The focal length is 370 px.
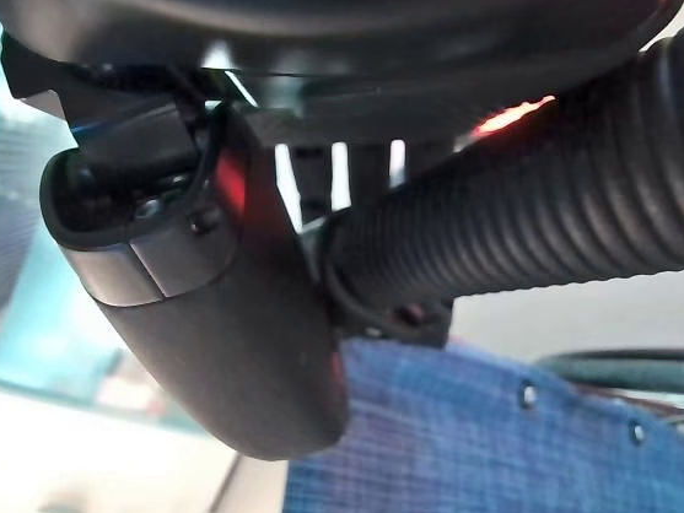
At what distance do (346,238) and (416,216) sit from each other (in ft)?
0.06

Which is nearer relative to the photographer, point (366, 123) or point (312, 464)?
point (366, 123)

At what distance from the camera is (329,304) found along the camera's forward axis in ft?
0.27

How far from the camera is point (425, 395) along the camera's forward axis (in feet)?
0.57

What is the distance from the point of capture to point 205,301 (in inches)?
2.38

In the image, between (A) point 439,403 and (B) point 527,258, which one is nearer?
(B) point 527,258

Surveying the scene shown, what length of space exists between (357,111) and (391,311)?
4.5 cm

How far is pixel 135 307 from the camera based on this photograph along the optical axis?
2.40 inches

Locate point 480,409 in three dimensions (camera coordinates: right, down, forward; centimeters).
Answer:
(6.9, 7.6, 18.9)

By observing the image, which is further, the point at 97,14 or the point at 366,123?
the point at 366,123

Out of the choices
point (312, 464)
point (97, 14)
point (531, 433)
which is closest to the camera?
point (97, 14)

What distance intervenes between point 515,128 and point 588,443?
234 millimetres

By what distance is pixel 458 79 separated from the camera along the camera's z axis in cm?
5.4

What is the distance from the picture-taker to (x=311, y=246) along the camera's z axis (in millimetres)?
84

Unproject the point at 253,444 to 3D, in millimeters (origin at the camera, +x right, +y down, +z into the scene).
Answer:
(-21, 45, 87)

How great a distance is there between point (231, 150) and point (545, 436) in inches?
8.93

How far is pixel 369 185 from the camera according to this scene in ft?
0.34

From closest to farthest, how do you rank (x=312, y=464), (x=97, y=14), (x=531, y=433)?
(x=97, y=14)
(x=312, y=464)
(x=531, y=433)

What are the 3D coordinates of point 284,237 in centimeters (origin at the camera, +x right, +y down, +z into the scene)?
(-1.1, -0.4, 6.8)

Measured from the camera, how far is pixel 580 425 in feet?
0.73

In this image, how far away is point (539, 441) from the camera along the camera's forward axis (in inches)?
8.03

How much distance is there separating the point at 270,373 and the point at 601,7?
0.08 metres
